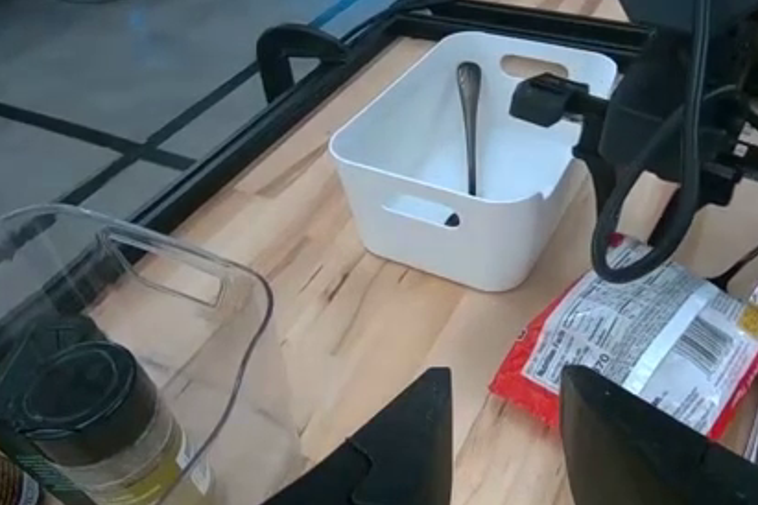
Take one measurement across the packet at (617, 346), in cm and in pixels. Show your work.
True span ≈ 10.5 cm
Edge pixels: (544, 310), (734, 405)
Span in the image = √((734 − 544)² + (405 − 310)²) = 212 px
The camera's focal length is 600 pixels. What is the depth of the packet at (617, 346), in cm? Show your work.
Distance = focal length × true span / span in the image = 600 × 10.5 / 212 = 29.7 cm
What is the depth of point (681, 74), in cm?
26.3
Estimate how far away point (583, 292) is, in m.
0.327
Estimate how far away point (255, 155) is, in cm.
51.1
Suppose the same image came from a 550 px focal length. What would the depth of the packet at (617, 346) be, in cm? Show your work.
Distance = focal length × true span / span in the image = 550 × 10.5 / 212 = 27.2 cm
